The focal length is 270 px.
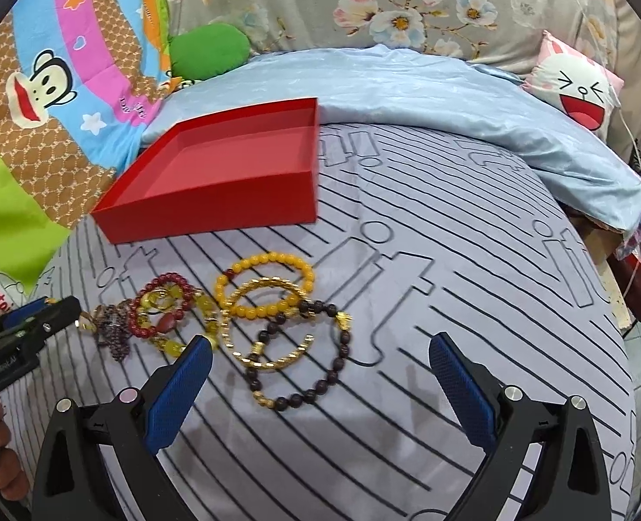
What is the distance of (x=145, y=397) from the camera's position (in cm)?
6.5

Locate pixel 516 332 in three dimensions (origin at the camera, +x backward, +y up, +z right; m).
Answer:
(-0.142, -0.048, 0.132)

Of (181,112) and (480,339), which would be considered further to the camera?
(181,112)

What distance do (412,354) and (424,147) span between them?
0.277 m

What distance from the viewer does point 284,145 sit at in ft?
1.117

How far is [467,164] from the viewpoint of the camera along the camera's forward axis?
0.285 m

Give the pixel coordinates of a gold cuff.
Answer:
(268, 323)

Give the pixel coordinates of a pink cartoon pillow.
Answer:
(576, 88)

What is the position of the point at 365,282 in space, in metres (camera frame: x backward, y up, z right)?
(-0.183, -0.015, 0.031)

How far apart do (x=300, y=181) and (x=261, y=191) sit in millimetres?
32

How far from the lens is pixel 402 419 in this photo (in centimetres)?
12.1

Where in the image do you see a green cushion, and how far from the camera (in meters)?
(207, 49), 0.719 meters

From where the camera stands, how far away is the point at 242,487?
101 mm

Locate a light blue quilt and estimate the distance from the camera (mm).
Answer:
(429,106), 357 mm

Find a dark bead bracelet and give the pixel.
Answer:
(307, 371)

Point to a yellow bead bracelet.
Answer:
(263, 284)

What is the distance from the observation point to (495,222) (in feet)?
0.694

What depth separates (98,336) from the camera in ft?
0.544

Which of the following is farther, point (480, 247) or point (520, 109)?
point (520, 109)

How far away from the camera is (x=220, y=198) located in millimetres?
203

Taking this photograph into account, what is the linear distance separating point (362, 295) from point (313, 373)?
61 mm

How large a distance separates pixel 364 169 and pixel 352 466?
27.1 cm

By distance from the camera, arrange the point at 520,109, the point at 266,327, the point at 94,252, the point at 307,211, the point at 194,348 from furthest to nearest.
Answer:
1. the point at 520,109
2. the point at 94,252
3. the point at 307,211
4. the point at 266,327
5. the point at 194,348
